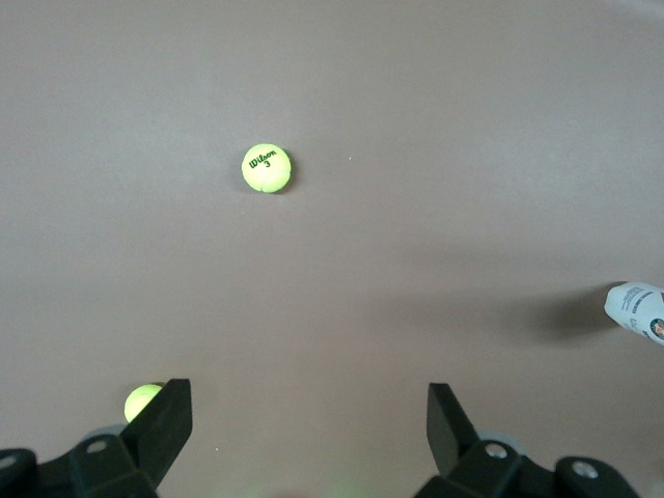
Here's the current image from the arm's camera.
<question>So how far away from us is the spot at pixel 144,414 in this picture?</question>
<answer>~12 centimetres</answer>
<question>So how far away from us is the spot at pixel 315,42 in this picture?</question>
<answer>~58 centimetres</answer>
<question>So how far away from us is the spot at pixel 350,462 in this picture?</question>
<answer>~68 centimetres</answer>
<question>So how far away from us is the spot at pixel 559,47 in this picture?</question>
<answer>~59 centimetres</answer>
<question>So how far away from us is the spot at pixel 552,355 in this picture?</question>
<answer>~65 centimetres</answer>
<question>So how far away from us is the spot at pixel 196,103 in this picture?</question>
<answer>~60 centimetres</answer>
